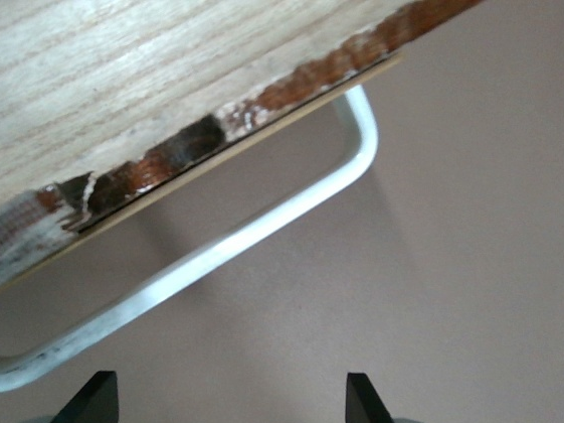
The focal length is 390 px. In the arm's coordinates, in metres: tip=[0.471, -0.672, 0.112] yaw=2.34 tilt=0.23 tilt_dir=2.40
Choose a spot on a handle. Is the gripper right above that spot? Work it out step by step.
Handle: at (182, 277)
Going straight down, the gripper lands at: (203, 320)
Offset right in the picture ≈ -0.019 m
Offset up in the picture ≈ 0.055 m
Picture right, in the arm's axes = (cos(yaw), sin(yaw)) = (cos(2.34), sin(2.34)) = (-0.696, 0.718)
Picture up, in the arm's axes = (-sin(yaw), cos(yaw)) = (-0.718, -0.696)
Move = offset right × picture right + offset up × picture up = -0.019 × (-0.696, 0.718) + 0.055 × (-0.718, -0.696) = (-0.026, -0.052) m
Goal = tip + move = (0.471, -0.672) + (-0.026, -0.052) = (0.445, -0.724) m
Distance to move = √((-0.026)² + (-0.052)²) = 0.058 m
Lined up (within 0.02 m)? 0.058 ≥ 0.02, so no
